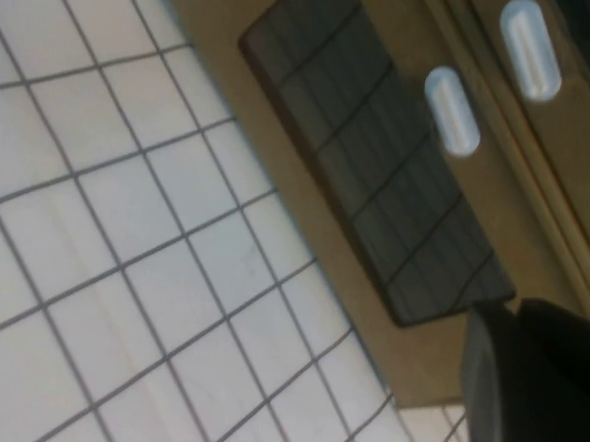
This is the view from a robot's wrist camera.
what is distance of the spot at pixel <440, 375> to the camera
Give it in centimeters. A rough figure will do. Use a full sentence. The estimated depth of the spot at pixel <440, 375> from the camera is 32 cm.
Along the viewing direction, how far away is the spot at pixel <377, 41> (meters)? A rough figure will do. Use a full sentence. The distance between the lens and the spot at pixel <377, 41> is 0.27 m.
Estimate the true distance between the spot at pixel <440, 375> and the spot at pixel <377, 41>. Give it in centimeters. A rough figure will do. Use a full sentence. The segment joining the spot at pixel <440, 375> and the spot at pixel <377, 41> has a length of 18 cm.
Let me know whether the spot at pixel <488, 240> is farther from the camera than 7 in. Yes.
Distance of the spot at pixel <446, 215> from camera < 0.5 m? Yes.
